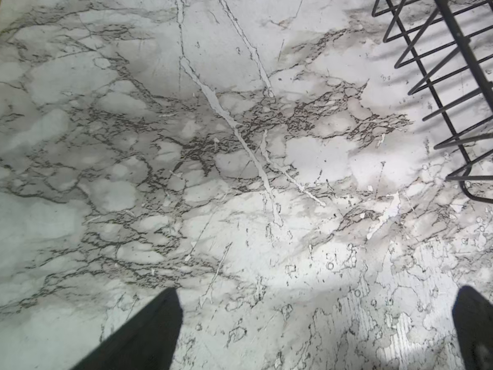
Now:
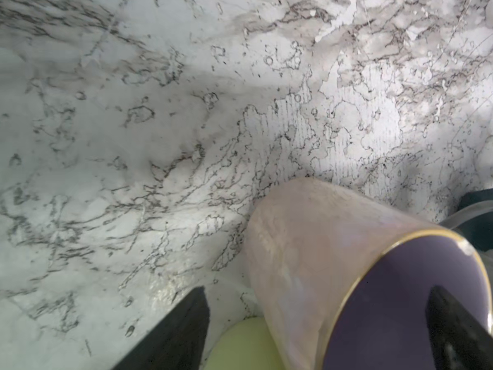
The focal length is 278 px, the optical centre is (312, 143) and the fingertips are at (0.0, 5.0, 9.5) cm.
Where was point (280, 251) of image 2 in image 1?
out of view
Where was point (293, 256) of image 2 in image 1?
out of view
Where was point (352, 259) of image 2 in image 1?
out of view
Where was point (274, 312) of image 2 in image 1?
out of view
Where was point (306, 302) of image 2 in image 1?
out of view
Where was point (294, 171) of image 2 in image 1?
[361, 365]
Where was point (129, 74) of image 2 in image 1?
[230, 303]
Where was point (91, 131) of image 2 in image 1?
[204, 354]
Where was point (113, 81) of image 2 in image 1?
[220, 311]
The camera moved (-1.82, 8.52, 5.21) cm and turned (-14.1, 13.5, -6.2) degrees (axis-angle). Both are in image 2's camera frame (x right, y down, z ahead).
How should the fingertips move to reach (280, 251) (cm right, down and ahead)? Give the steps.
Match in image 1: out of view, so can't triangulate
Depth ~ 12.8 cm
Right of the camera ~ -1.5 cm
Down from the camera ~ 4.7 cm
Offset = (right, down, depth) - fingertips = (-1.5, 4.7, 12.8) - (0.0, 5.0, 9.5) = (-1.5, -0.3, 3.3) cm
Would the fingertips close on that exact spot? no
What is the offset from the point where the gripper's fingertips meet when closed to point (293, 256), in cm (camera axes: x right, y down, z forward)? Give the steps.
Match in image 1: out of view, so can't triangulate
Depth ~ 11.8 cm
Right of the camera ~ -0.8 cm
Down from the camera ~ 4.5 cm
Offset = (right, down, depth) - fingertips = (-0.8, 4.5, 11.8) - (0.0, 5.0, 9.5) = (-0.8, -0.5, 2.3) cm
Would the fingertips close on that exact spot? no
